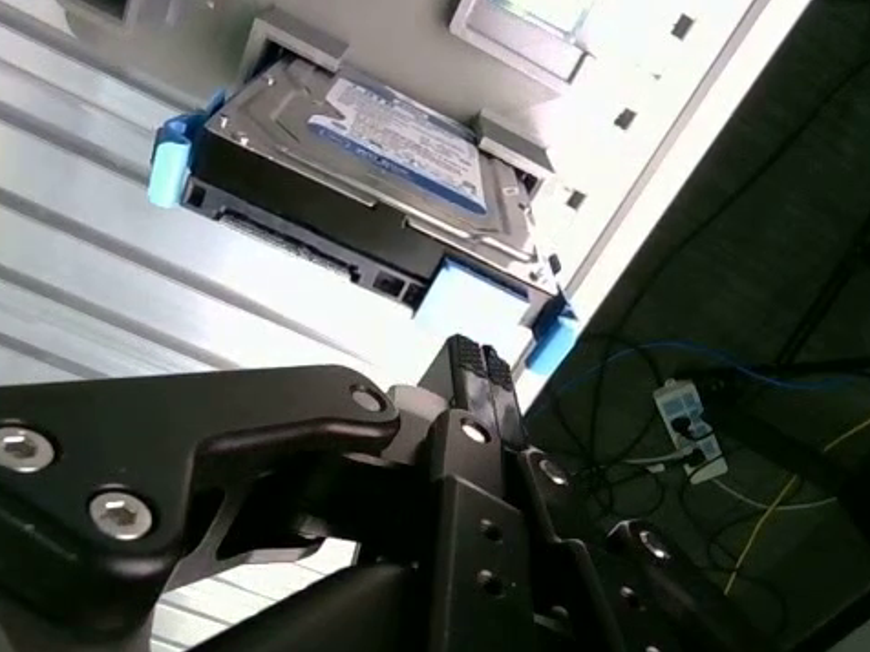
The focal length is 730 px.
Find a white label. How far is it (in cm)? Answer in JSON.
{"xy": [384, 126], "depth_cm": 24.5}
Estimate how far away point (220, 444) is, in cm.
9.0
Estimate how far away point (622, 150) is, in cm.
32.4
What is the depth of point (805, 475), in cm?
135.9
